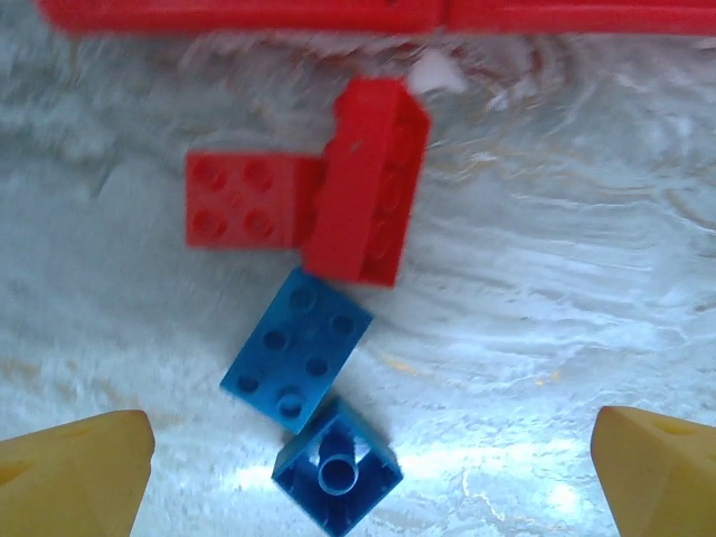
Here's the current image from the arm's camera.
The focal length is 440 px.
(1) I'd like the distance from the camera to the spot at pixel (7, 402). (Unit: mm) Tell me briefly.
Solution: Roughly 158 millimetres from the viewpoint.
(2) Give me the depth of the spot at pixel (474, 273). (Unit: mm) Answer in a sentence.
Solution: The depth is 171 millimetres.
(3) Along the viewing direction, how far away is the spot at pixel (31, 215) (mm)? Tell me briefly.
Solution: Maybe 158 millimetres.
